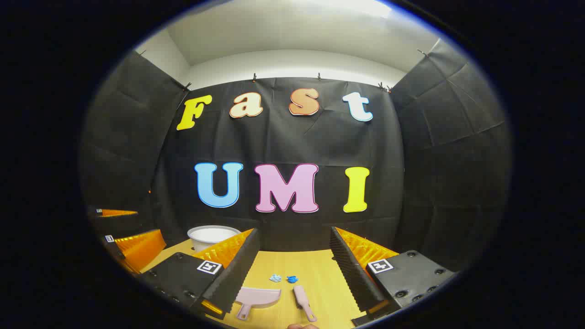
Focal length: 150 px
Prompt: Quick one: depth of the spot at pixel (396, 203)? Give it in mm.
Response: 722

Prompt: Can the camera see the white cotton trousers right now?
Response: nope

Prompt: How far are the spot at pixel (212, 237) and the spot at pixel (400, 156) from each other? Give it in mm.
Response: 1143

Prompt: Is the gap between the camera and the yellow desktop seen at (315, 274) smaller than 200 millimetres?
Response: nope

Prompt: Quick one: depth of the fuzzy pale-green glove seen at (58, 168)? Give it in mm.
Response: no fuzzy pale-green glove visible

